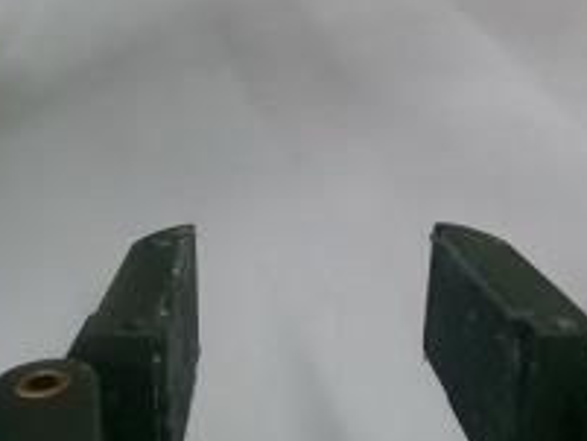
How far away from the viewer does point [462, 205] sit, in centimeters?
23.2 cm
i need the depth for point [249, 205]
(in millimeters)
255 mm
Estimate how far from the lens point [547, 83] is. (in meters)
0.263 m
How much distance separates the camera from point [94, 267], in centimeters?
25.1 cm
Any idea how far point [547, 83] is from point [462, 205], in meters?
0.072 m
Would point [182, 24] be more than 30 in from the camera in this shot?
no
